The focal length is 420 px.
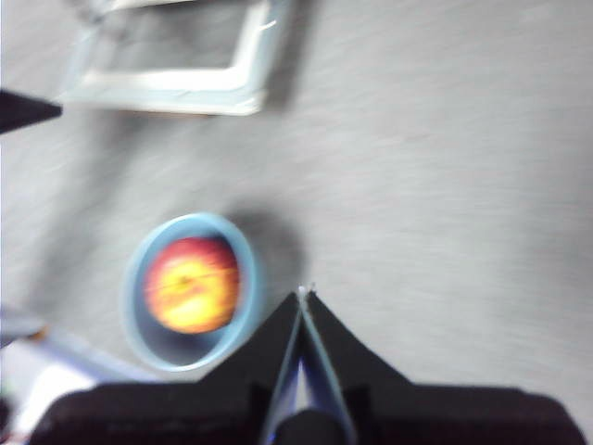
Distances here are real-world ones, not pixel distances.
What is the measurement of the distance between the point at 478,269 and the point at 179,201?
0.287 m

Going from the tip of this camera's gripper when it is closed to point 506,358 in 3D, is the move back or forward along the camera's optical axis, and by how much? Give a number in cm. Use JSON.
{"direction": "forward", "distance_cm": 13.4}

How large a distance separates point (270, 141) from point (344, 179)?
8.9cm

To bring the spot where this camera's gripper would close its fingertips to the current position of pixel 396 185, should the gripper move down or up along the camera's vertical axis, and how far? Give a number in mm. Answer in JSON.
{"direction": "up", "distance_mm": 54}

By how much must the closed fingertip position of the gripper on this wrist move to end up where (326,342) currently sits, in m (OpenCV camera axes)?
(0.005, 0.002, -0.039)

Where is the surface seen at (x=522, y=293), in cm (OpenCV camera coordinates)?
(14.2, 4.7, 27.3)

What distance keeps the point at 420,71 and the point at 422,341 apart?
21.3 centimetres

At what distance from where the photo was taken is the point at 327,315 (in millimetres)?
111

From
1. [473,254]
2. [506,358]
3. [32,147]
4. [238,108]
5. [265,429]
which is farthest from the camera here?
[32,147]

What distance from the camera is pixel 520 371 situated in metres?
0.263

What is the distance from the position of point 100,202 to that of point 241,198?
19.1 centimetres

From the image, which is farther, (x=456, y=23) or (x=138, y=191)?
(x=138, y=191)

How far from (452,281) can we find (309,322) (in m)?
0.213

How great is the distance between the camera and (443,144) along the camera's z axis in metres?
0.320

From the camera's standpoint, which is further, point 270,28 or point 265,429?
point 270,28

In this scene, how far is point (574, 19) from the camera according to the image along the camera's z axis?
302 millimetres

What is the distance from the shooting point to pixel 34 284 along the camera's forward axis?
19.30 inches

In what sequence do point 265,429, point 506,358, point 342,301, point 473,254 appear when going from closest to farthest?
point 265,429, point 506,358, point 473,254, point 342,301

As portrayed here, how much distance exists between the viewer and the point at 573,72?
0.293m

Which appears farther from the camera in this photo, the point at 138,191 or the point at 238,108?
the point at 138,191

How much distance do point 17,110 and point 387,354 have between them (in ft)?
1.126

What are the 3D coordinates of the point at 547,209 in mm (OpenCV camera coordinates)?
(161, -8, 279)

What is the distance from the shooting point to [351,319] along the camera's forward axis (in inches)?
12.49

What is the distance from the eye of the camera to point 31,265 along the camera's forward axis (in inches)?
19.79

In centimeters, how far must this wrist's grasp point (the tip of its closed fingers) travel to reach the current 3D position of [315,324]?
2.9

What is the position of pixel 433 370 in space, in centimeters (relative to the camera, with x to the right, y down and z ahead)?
(8.8, 10.1, 28.4)

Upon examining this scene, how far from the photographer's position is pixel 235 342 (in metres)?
0.306
